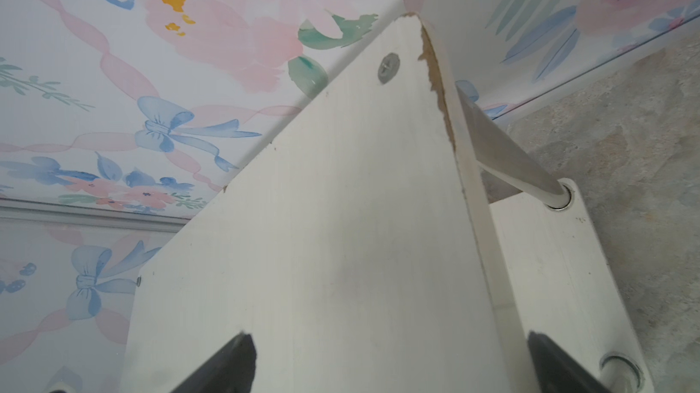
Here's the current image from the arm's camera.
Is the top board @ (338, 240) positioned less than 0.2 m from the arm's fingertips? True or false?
True
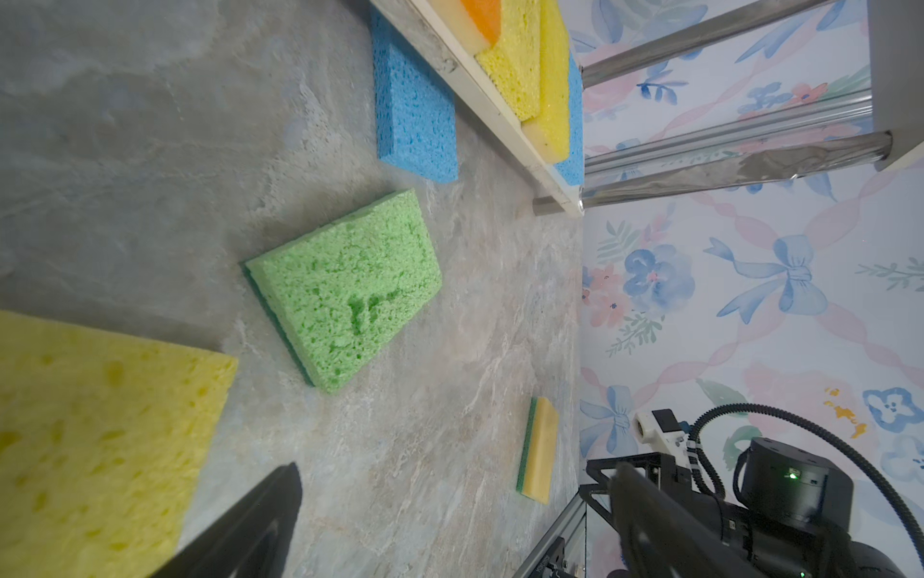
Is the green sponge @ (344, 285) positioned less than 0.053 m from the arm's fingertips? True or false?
False
